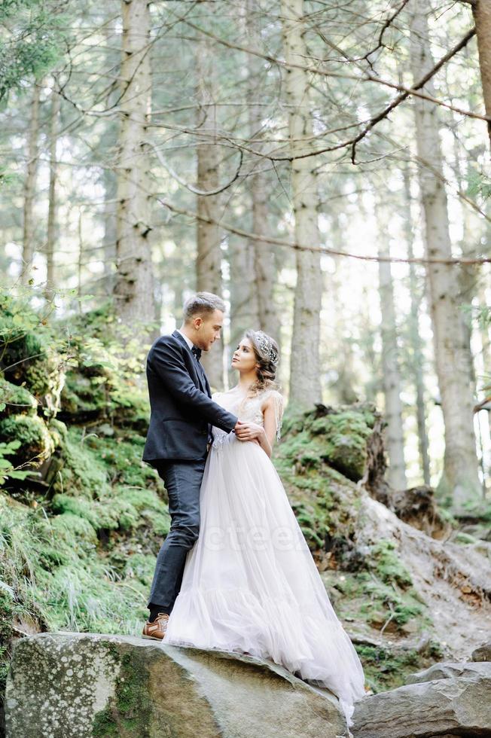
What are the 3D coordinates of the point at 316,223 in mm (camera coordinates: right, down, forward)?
(1060, -2171, 10570)

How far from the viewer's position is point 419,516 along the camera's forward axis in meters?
9.55

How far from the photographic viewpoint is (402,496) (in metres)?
9.53

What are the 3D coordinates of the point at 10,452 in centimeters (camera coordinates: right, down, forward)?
(-179, 64, 540)

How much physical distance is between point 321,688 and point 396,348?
14.4 meters

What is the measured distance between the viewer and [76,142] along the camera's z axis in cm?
1781

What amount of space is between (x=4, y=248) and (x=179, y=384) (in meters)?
18.0

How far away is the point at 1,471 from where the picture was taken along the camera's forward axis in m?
4.85

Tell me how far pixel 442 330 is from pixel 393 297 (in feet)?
24.5

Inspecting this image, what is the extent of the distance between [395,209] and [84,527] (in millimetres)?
15149

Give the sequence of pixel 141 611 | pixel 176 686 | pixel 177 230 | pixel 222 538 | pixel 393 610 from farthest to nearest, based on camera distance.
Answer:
pixel 177 230, pixel 393 610, pixel 141 611, pixel 222 538, pixel 176 686

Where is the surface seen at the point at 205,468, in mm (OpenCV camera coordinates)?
(-272, 686, 4875)

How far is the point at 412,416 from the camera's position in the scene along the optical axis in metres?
30.2

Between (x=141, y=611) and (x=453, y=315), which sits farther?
(x=453, y=315)

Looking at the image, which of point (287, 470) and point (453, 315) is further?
point (453, 315)

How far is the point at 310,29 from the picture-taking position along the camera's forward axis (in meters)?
4.71

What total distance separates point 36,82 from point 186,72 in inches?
132

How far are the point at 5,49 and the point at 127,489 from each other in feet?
16.2

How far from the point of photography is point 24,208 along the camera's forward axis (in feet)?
45.4

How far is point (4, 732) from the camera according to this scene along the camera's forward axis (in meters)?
3.91

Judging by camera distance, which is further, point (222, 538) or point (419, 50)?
point (419, 50)

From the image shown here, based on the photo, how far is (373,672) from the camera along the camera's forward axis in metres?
6.29

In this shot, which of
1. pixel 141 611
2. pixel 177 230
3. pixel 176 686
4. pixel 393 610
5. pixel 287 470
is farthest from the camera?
pixel 177 230
